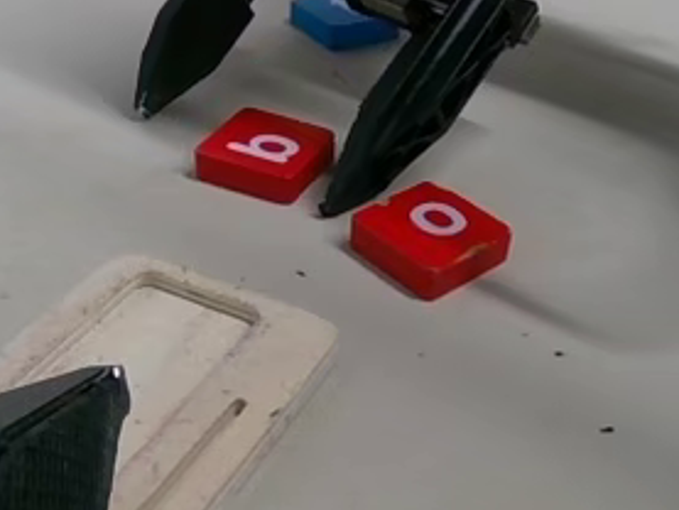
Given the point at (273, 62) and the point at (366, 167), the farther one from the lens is the point at (273, 62).
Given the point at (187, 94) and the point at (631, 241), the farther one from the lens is the point at (187, 94).
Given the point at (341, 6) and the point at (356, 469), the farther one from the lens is the point at (341, 6).
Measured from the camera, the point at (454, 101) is 27.5 cm away.
